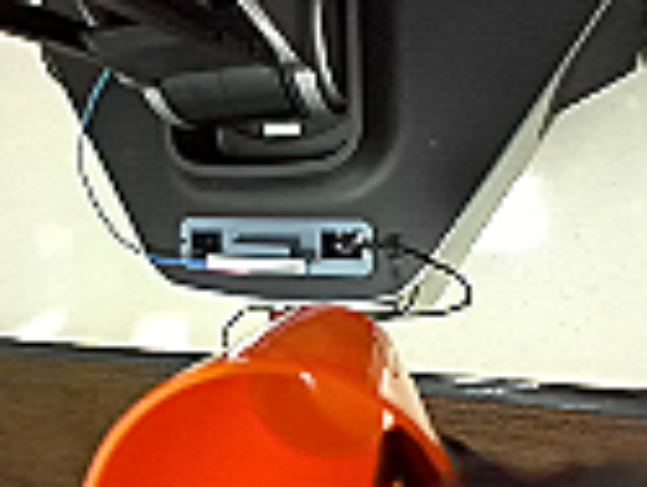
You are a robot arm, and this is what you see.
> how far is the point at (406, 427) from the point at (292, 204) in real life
~34.3 centimetres
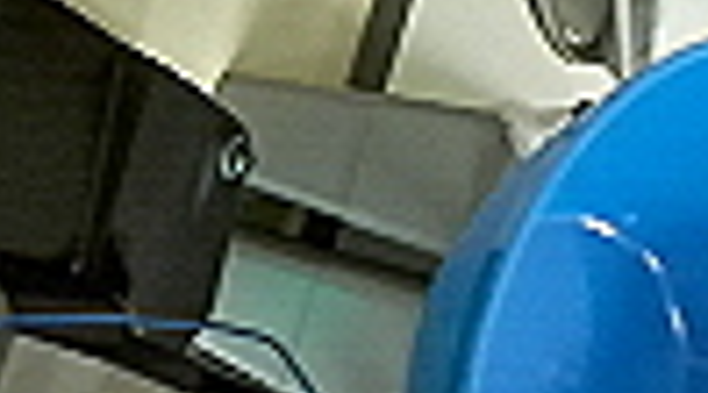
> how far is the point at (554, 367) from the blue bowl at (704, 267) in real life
~5.8 centimetres
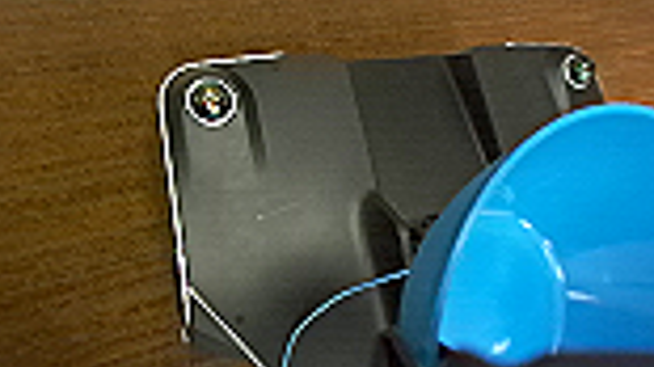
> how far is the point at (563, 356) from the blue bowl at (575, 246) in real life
~12.7 centimetres
